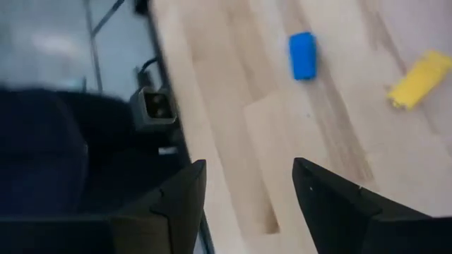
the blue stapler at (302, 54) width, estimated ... 0.9in
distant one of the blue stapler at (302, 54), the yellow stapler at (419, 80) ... the blue stapler
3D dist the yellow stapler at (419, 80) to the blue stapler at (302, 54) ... 3.2in
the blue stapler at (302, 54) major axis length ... 1.5in
